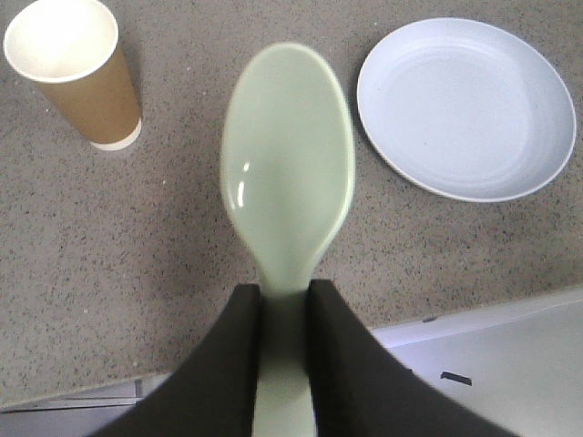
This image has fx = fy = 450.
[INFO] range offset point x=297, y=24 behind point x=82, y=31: 14.6 cm
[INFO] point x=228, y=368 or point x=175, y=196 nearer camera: Point x=228, y=368
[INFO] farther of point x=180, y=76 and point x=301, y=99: Point x=180, y=76
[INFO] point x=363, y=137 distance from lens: 47.9 cm
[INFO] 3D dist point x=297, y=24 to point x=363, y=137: 17.4 cm
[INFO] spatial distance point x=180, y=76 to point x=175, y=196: 15.0 cm
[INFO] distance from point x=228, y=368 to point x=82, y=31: 40.5 cm
